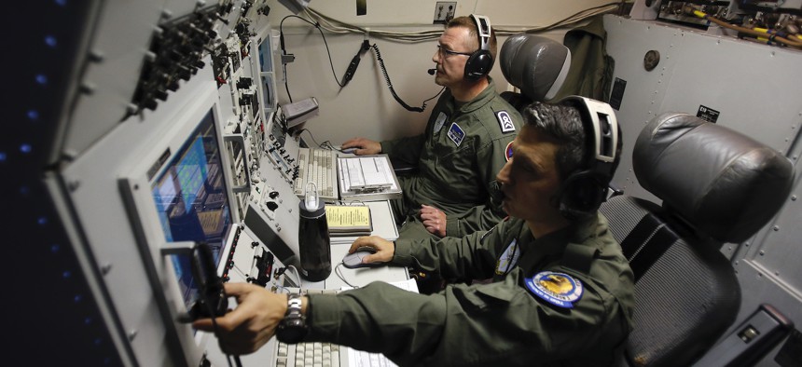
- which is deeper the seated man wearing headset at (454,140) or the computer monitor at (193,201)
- The seated man wearing headset
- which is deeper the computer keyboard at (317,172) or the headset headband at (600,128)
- The computer keyboard
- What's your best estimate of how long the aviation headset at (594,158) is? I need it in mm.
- 231 mm
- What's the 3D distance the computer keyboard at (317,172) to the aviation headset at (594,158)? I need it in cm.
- 112.8 cm
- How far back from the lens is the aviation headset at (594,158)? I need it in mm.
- 943 mm
